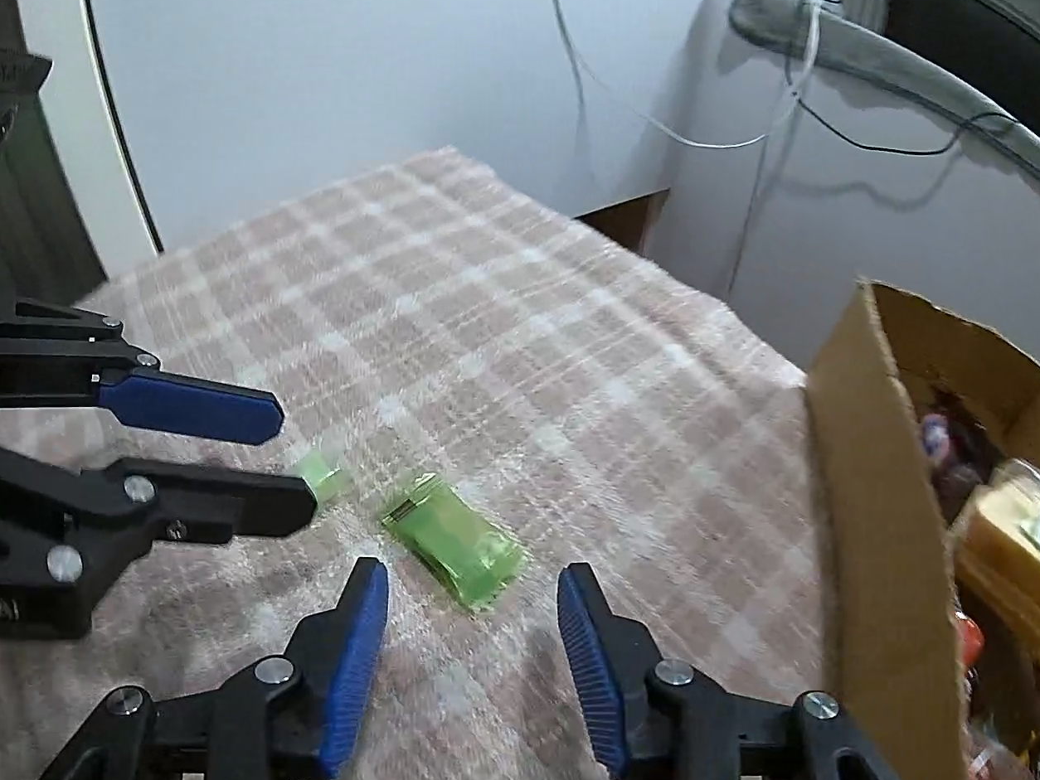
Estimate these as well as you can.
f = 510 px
Before grasping, the arm should get the small candy at x=323, y=477 into the image centre. Should the camera yaw left or right? left
If you covered the left half of this photo with your hand, would most of the small candy at x=323, y=477 still be visible? no
